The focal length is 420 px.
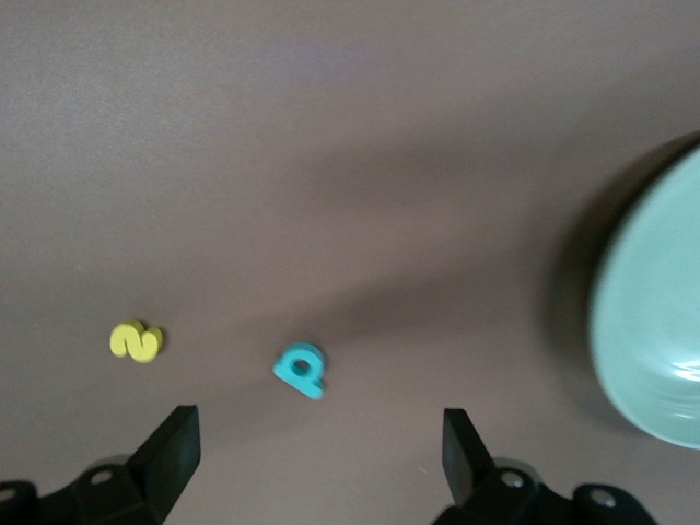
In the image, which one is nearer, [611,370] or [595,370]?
[611,370]

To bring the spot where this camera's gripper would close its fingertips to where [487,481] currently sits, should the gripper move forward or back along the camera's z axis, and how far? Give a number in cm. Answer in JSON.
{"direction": "back", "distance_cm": 5.9}

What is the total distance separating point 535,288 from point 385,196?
0.102m

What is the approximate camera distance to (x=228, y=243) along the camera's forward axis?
222 millimetres

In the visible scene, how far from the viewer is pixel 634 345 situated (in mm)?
248

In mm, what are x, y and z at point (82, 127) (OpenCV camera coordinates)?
(-129, -65, 201)

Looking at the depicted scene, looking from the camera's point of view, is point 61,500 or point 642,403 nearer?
point 61,500

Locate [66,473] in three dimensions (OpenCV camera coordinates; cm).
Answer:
(-17.9, 13.0, 26.1)

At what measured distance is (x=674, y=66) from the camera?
0.207 metres

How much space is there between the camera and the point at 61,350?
0.235m

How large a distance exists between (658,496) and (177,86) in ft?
1.306

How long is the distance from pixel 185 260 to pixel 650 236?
0.252m

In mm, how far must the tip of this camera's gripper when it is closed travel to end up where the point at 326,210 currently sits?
104

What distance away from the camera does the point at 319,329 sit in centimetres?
24.1

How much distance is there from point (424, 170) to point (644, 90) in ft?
0.381

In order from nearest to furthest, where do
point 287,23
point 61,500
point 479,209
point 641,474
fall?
point 61,500, point 287,23, point 479,209, point 641,474

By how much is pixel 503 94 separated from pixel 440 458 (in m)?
0.222

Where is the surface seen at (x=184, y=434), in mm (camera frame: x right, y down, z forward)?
(-54, 55, 135)

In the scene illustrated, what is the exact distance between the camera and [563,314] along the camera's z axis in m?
0.246

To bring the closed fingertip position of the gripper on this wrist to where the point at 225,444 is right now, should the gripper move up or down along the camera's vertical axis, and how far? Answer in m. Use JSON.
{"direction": "down", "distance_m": 0.052}

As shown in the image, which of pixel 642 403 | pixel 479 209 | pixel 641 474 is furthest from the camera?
pixel 641 474

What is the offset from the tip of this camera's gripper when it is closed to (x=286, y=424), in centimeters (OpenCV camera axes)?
(-3.0, 3.9, 9.6)

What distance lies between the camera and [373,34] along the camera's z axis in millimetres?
195

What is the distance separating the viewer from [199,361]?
0.242 meters

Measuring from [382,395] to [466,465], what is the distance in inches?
5.60

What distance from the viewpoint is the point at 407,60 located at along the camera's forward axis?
200mm

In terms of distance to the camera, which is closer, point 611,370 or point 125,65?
point 125,65
